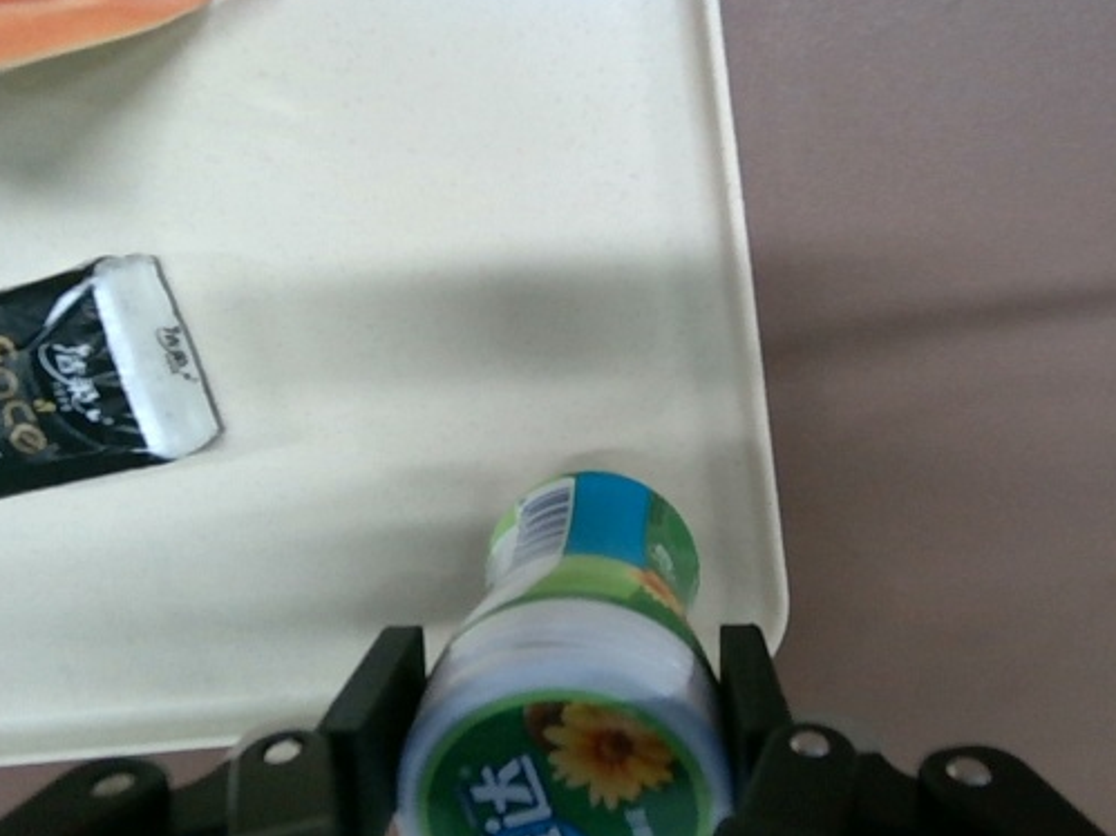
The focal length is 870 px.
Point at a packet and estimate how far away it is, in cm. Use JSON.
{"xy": [63, 378], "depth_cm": 21.4}
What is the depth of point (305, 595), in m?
0.262
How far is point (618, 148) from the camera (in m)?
0.220
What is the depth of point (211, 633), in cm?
26.8
